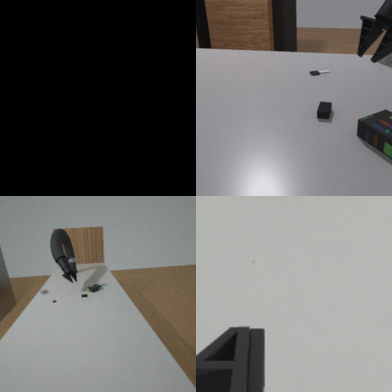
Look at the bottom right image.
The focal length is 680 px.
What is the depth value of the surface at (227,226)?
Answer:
Estimated at 20.1cm.
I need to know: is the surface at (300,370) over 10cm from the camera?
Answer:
yes
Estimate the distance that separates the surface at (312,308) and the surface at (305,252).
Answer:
About 1.7cm apart.
